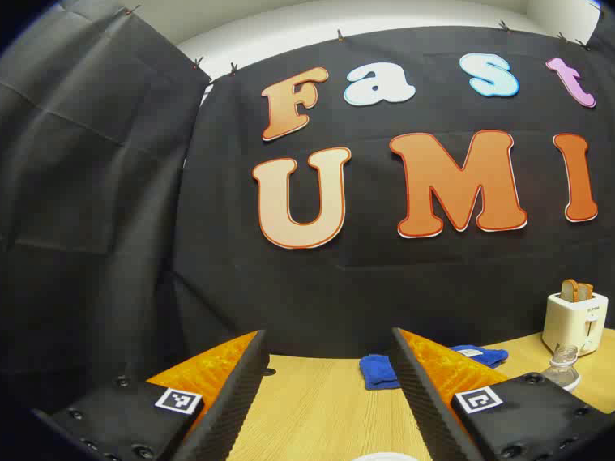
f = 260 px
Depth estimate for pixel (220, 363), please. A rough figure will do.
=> about 103 millimeters
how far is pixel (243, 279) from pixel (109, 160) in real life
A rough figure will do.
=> about 617 millimeters
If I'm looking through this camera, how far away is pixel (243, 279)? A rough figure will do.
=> about 815 millimeters
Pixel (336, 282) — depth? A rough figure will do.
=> about 706 millimeters
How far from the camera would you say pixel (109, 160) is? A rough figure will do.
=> about 600 millimeters
